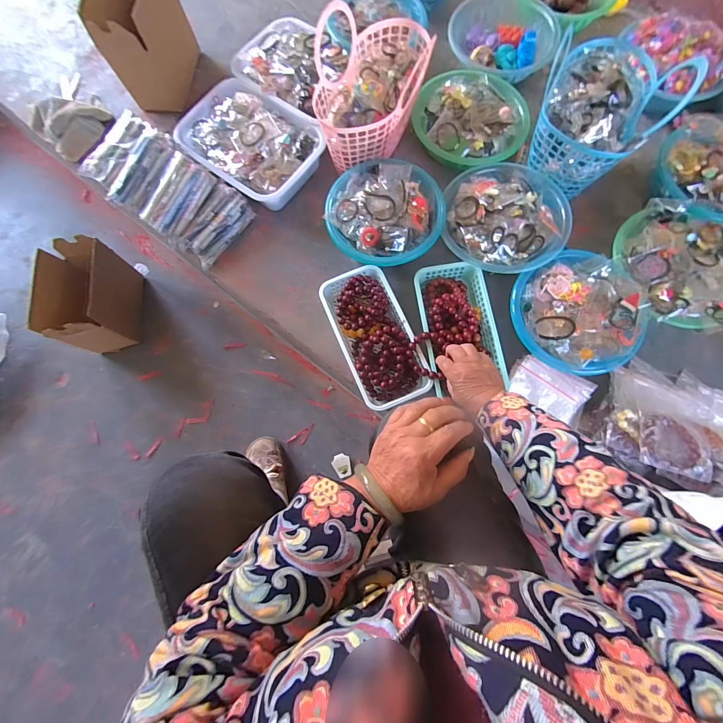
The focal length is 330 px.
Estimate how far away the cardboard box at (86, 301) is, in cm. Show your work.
Opposite edges: (86, 236), (86, 350)
Actual size: about 26.4 cm
Size in pixels = 350 - 236 = 114 px
Distance from the camera = focal length * actual size / size in pixels = 330 * 26.4 / 114 = 76.4 cm
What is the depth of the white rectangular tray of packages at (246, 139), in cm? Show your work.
Opposite edges: (196, 104), (309, 178)
Actual size: about 29.0 cm
Size in pixels = sqrt((309 - 196)^2 + (178 - 104)^2) = 135 px
Distance from the camera = focal length * actual size / size in pixels = 330 * 29.0 / 135 = 70.9 cm
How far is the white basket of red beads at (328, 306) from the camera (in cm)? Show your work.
Opposite edges: (346, 271), (405, 404)
Actual size: about 27.5 cm
Size in pixels = sqrt((405 - 346)^2 + (404 - 271)^2) = 145 px
Distance from the camera = focal length * actual size / size in pixels = 330 * 27.5 / 145 = 62.6 cm
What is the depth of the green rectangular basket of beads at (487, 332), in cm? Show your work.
Opposite edges: (477, 268), (507, 388)
Actual size: about 23.2 cm
Size in pixels = sqrt((507 - 477)^2 + (388 - 268)^2) = 124 px
Distance from the camera = focal length * actual size / size in pixels = 330 * 23.2 / 124 = 61.7 cm
